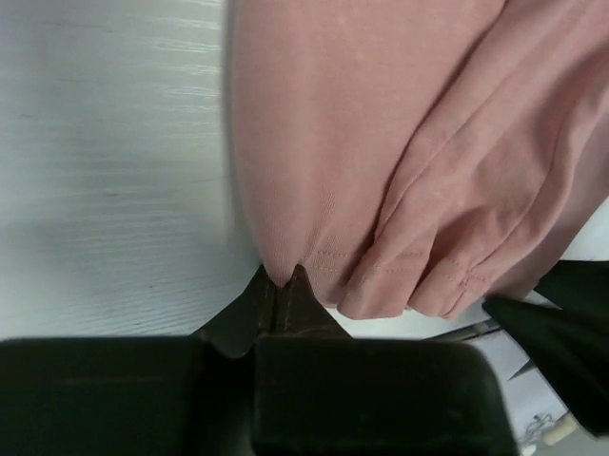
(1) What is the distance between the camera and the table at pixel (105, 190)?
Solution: 10.3 cm
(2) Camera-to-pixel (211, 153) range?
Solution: 10.9 cm
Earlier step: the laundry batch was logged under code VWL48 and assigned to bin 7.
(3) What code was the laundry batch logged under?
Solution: VWL48
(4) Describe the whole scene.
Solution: A pink, folded piece of fabric with stitched hems lies on a light, smooth surface. Dark gripper parts reach in from the bottom and pinch its edge, and another dark pointed part is visible at the right. Some blurry clutter can be seen in the bottom right corner.
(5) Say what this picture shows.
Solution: A dark gripper has hold of the hem of a pink cloth item lying on a pale, shiny surface.
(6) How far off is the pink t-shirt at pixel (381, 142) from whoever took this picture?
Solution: 12.9 cm
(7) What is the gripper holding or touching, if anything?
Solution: The gripper is pinching the edge of a pink piece of fabric.
